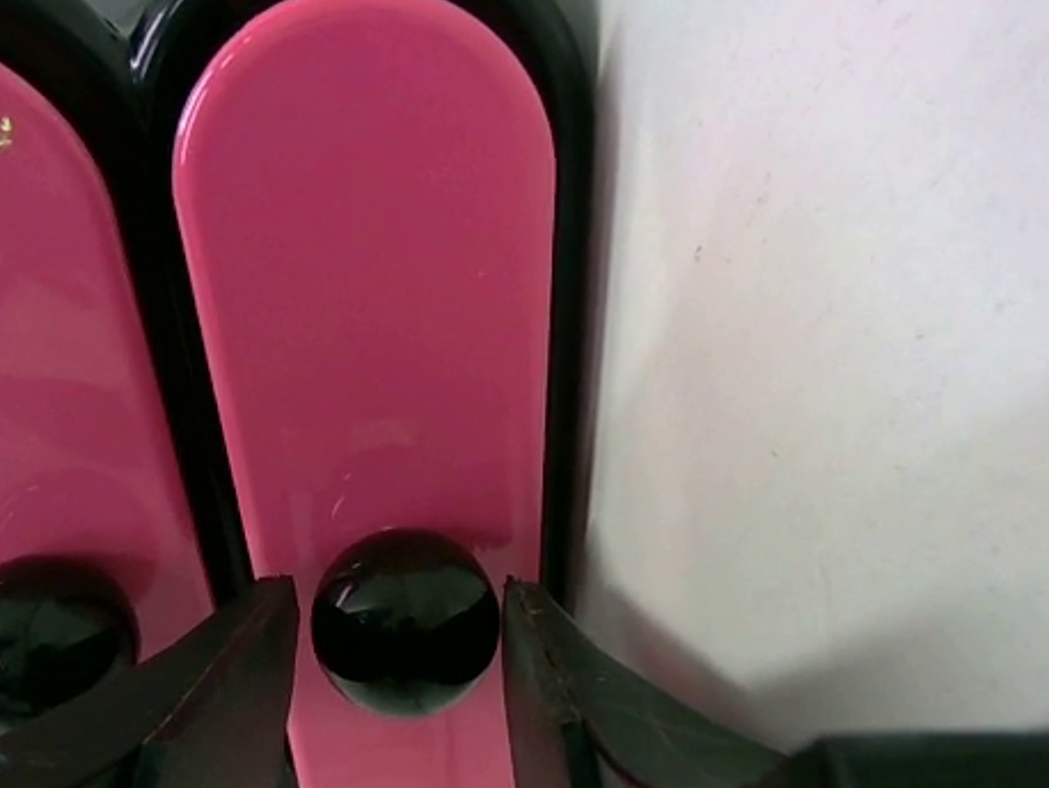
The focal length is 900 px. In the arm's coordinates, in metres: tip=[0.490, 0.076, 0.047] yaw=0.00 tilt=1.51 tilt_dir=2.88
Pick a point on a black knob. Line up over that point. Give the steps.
Black knob: at (406, 612)
Going straight down, the gripper lands at: (391, 600)
Error right in the picture ≈ 0.006 m
Error up in the picture ≈ 0.003 m
Picture right, in the arm's axes = (cos(yaw), sin(yaw)) = (cos(0.00), sin(0.00)) = (1.000, 0.000)
Picture up, in the arm's axes = (-sin(yaw), cos(yaw)) = (0.000, 1.000)
Move = error right × picture right + error up × picture up = 0.006 × (1.000, 0.000) + 0.003 × (0.000, 1.000) = (0.006, 0.003) m
Goal = tip + move = (0.490, 0.076) + (0.006, 0.003) = (0.496, 0.079) m
Length of the move = √(0.006² + 0.003²) = 0.007 m
Lined up to begin with (within 0.02 m)? 0.007 < 0.02, so yes
